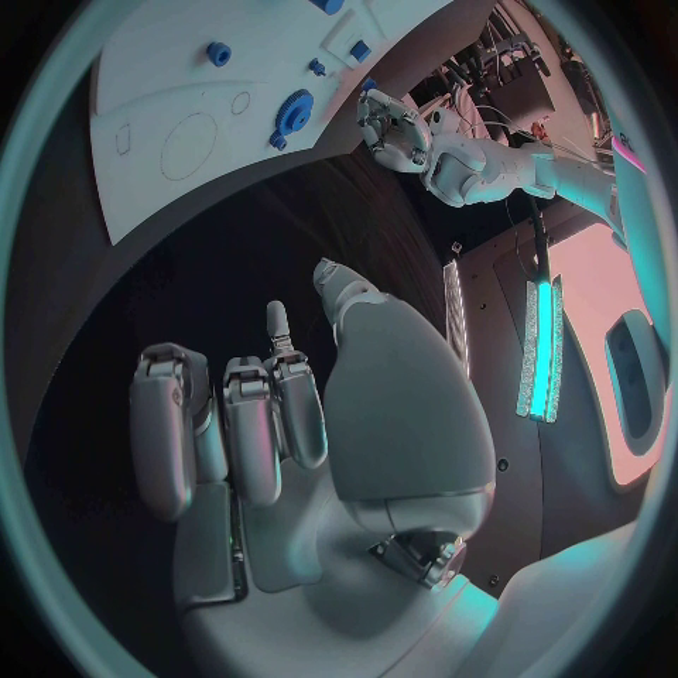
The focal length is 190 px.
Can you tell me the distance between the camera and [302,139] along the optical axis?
0.284 m

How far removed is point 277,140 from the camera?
21.2cm

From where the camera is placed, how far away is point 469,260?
2.379 metres

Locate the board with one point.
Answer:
(170, 72)

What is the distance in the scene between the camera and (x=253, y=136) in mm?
181

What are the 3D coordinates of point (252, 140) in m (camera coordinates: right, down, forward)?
(-0.108, -0.211, 0.185)

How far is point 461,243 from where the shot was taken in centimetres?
251.0

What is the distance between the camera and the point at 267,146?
0.224 meters

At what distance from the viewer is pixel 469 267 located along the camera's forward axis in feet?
7.586

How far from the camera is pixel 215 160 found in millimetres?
160
